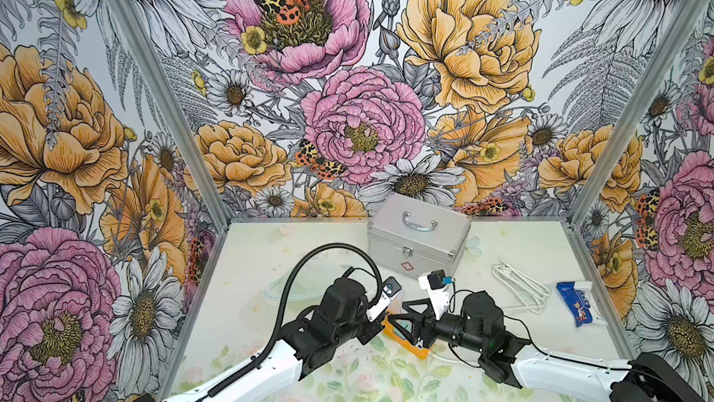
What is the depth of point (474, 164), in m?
1.113
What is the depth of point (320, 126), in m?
1.016
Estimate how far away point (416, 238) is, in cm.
97.6
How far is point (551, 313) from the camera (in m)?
1.011
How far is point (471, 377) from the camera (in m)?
0.898
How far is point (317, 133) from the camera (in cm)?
103.2
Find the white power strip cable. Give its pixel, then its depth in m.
(532, 295), 1.031 m
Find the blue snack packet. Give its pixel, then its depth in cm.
(577, 301), 99.7 cm
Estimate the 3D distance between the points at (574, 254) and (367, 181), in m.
0.689
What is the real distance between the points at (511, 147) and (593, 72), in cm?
25.6
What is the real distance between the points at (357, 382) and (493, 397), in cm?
32.3
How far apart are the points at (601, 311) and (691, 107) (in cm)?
53.4
